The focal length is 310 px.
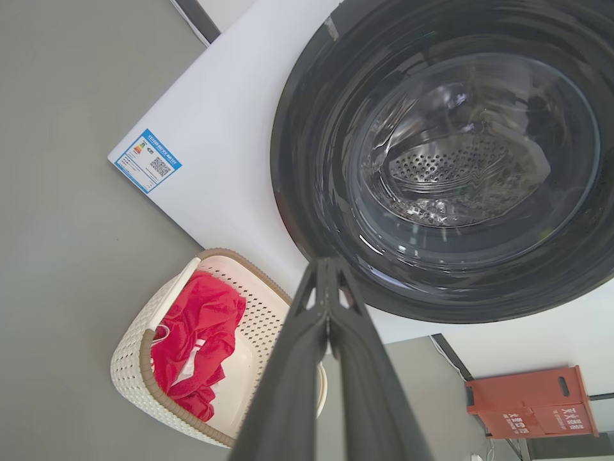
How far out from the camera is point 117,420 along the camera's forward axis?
44.1 cm

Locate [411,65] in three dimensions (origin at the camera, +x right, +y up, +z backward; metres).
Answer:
(0.113, 0.179, -0.321)

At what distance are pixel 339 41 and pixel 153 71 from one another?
567 mm

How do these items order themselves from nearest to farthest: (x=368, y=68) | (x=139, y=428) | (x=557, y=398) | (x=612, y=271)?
(x=368, y=68) → (x=612, y=271) → (x=139, y=428) → (x=557, y=398)

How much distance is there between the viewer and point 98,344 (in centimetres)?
45.5

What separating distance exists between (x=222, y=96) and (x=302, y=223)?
0.680ft

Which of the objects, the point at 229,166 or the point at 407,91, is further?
the point at 229,166

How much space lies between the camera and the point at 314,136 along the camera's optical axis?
39.3cm

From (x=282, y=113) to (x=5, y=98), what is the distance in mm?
433

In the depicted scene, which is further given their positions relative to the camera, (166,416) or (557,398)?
(557,398)

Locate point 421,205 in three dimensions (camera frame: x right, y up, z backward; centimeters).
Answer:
(18.0, 3.9, -47.8)

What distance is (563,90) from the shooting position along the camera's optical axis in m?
0.297

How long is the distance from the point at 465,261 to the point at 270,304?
348 mm

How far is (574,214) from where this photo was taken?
1.215ft

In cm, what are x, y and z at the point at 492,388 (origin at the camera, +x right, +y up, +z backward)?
(93.5, -80.2, -150.0)

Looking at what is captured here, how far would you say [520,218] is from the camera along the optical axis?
43.4cm

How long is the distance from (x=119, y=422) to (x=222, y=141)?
418 millimetres

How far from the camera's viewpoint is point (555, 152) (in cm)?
35.6

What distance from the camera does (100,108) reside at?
0.577 m

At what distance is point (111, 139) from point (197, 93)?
0.852ft

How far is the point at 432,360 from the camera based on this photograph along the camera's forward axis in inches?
52.85

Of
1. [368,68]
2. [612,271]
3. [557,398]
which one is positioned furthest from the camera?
[557,398]

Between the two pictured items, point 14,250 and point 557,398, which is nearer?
point 14,250
